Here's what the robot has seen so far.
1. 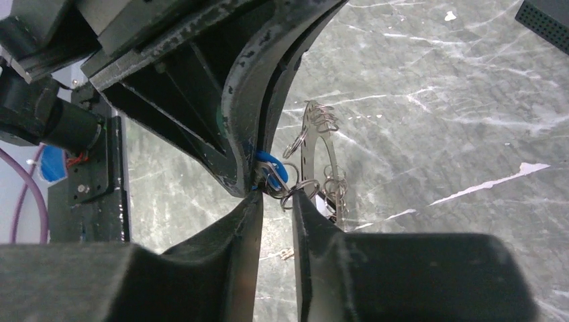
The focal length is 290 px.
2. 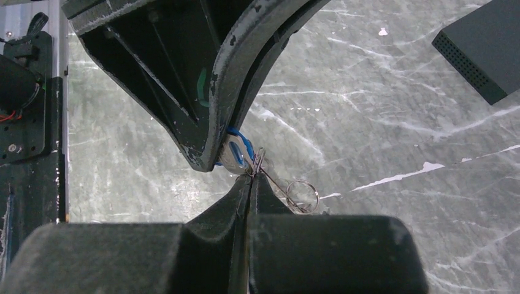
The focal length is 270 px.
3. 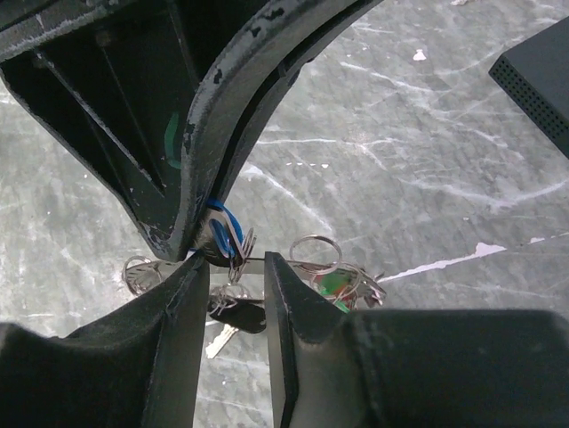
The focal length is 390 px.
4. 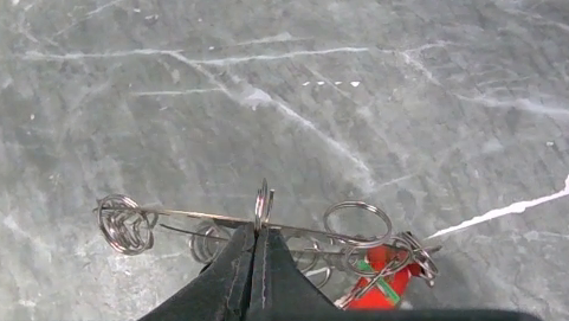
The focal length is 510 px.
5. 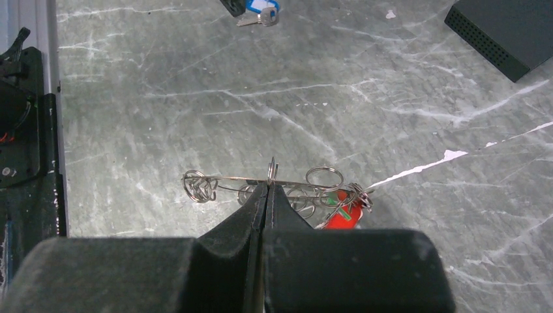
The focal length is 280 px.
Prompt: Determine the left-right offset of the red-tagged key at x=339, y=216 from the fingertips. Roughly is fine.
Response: 6 cm right

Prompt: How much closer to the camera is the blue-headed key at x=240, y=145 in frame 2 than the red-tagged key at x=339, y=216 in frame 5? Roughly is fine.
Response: 15 cm

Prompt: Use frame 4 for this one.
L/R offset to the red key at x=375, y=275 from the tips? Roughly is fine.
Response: 6 cm right

